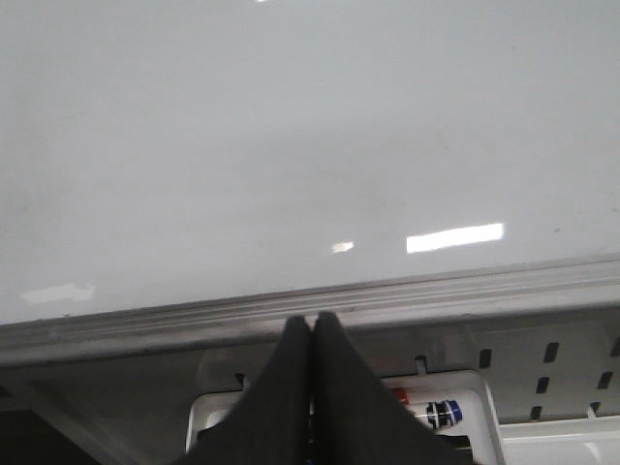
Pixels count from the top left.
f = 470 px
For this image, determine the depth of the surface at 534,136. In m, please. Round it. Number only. 0.19
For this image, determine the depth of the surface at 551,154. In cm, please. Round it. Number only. 19
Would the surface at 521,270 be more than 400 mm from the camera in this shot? no
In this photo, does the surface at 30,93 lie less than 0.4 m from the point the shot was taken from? yes
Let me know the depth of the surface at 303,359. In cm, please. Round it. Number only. 9
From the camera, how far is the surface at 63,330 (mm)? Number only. 214
